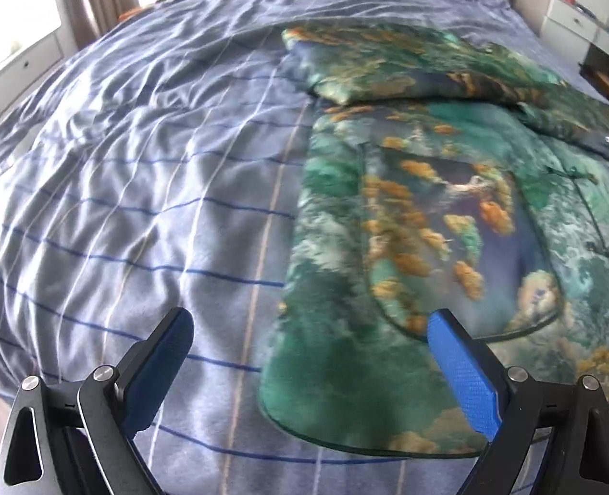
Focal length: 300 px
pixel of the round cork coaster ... not in this picture
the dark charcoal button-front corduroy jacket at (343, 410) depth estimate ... not found
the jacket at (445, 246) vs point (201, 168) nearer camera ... the jacket at (445, 246)
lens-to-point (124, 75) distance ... 34.3 cm
